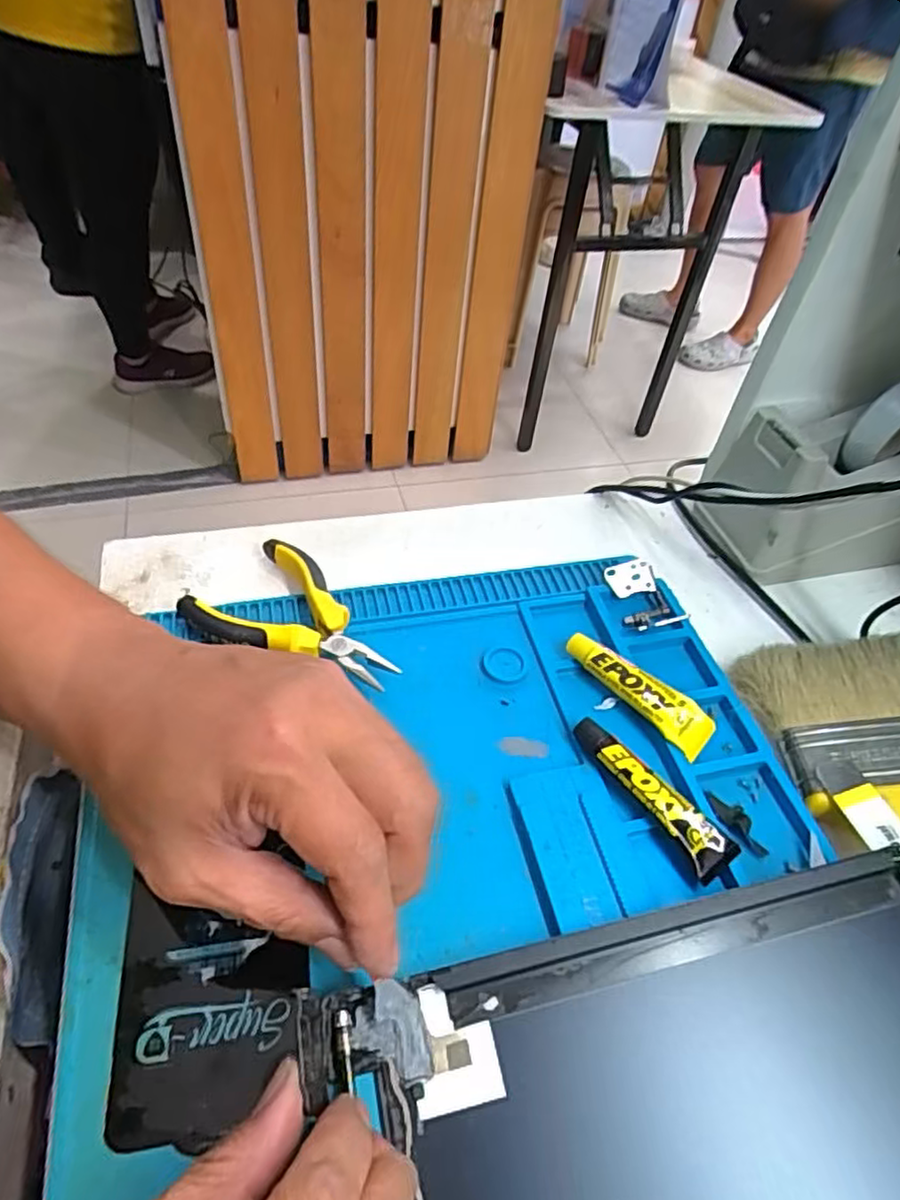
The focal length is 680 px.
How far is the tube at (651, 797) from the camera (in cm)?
31.4
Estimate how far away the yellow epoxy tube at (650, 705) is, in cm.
35.1
